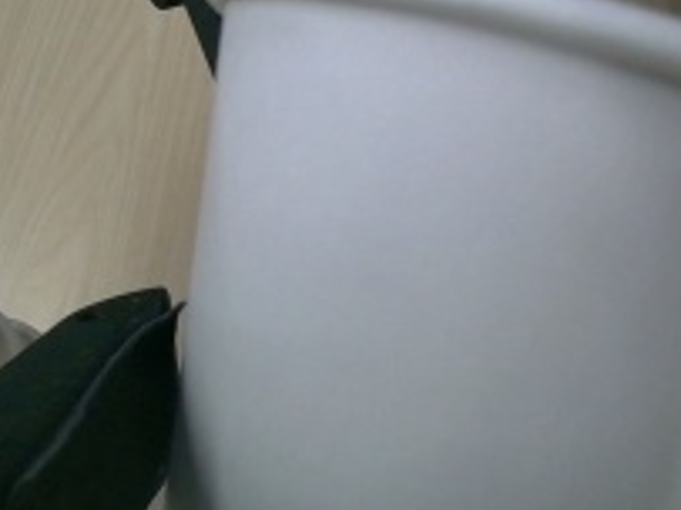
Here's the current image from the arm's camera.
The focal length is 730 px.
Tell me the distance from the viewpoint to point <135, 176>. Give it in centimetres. approximately 28.9 centimetres
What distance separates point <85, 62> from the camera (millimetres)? approximately 348 millimetres
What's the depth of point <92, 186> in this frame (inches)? approximately 11.7 inches
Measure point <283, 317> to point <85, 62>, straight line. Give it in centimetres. approximately 31.6 centimetres
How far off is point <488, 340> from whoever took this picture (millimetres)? approximately 51 millimetres
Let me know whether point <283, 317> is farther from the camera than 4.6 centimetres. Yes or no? yes
